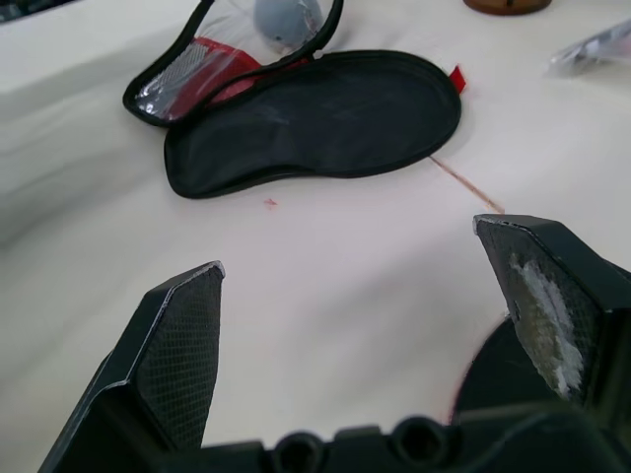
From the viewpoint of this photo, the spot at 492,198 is 28 cm away.
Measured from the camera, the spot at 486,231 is 10 cm away.
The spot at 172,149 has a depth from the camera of 34 cm.
